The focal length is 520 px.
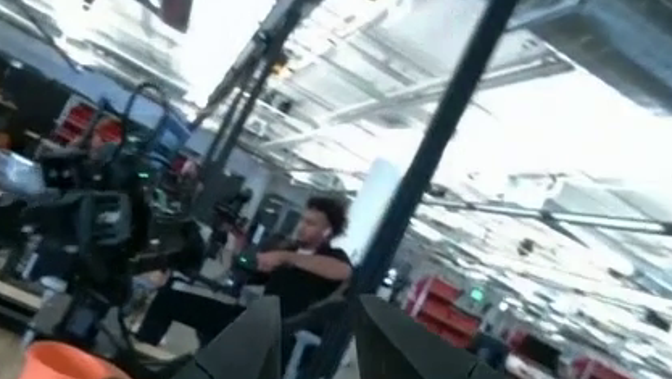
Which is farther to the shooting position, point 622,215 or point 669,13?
point 622,215

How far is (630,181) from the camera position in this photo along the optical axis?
13.775 feet

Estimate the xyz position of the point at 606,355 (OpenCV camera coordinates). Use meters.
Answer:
(2.527, 1.573, 5.097)

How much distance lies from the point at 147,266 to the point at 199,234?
144mm

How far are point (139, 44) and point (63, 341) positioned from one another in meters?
4.740

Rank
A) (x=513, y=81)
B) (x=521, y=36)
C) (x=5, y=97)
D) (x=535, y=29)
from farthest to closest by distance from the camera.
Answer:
(x=5, y=97) > (x=513, y=81) > (x=521, y=36) > (x=535, y=29)

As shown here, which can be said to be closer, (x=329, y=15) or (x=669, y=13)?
(x=669, y=13)

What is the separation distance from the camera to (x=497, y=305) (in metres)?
5.229

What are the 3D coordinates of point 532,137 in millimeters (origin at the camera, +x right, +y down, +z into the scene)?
(1501, -388, 4278)

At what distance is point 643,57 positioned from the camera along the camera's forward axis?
2687 millimetres

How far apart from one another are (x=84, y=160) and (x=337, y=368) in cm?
49.4

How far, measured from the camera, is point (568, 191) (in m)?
4.731

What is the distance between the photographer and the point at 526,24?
283.0 cm

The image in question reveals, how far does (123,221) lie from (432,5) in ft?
10.812

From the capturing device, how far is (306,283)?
2.198 meters

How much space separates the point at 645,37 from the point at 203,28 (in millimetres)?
3539

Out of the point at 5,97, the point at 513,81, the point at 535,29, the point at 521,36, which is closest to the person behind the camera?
the point at 535,29

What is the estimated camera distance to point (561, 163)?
4430mm

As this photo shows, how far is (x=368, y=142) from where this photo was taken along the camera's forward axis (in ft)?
17.594

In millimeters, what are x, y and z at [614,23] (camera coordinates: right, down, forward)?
(1248, -744, 2576)

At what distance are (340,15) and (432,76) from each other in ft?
3.000

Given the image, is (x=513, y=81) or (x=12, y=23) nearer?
(x=513, y=81)

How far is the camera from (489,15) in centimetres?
80.6
